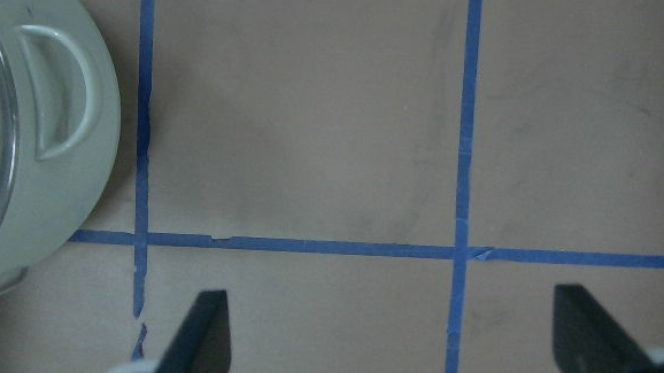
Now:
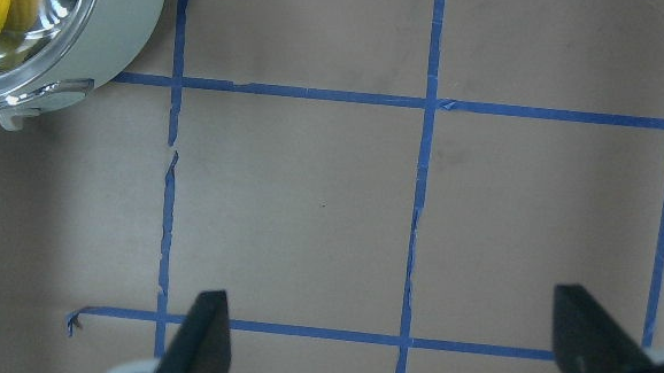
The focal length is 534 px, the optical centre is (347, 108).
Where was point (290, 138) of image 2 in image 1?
[286, 302]
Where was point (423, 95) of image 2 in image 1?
[451, 243]
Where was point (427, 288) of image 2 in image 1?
out of view
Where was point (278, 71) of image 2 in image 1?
[268, 221]
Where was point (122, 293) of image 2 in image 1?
out of view
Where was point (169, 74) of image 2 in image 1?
[131, 229]
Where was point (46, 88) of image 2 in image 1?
out of view
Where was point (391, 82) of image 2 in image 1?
[410, 228]
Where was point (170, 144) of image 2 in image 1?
[136, 315]
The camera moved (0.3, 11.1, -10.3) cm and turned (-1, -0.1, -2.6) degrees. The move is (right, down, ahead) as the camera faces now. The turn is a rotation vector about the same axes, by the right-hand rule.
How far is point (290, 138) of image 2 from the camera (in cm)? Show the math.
In image 1: (286, 302)
Lens distortion: small
Without the rotation = (286, 302) rotated by (1, 0.1, 2.6) degrees = (279, 289)
Parallax in y = 289 - 138 = 151 px
Pixels from centre = 289 - 108 = 181 px
Depth = (focal length × move down - pixels from centre × move ahead) / parallax = (534 × 11.1 - 181 × (-10.3)) / 151 = (5927.4 - (-1864.3)) / 151 = 7791.7 / 151 = 51.6 cm
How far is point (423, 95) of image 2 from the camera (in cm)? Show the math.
In image 1: (451, 243)
Lens distortion: small
Without the rotation = (451, 243) rotated by (1, 0.1, 2.6) degrees = (446, 238)
Parallax in y = 238 - 95 = 143 px
Pixels from centre = 238 - 108 = 130 px
Depth = (focal length × move down - pixels from centre × move ahead) / parallax = (534 × 11.1 - 130 × (-10.3)) / 143 = (5927.4 - (-1339)) / 143 = 7266.4 / 143 = 50.8 cm
